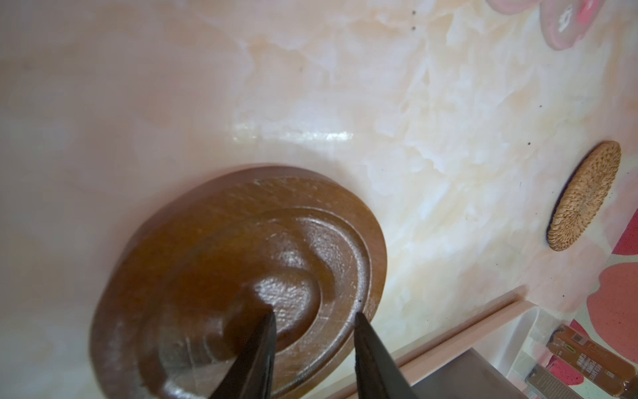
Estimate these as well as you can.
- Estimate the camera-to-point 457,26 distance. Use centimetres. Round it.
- About 9 cm
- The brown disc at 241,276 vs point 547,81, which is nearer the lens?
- The brown disc at 241,276
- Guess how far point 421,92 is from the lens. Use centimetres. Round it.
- About 10 cm
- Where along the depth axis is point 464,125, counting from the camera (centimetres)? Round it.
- About 11 cm
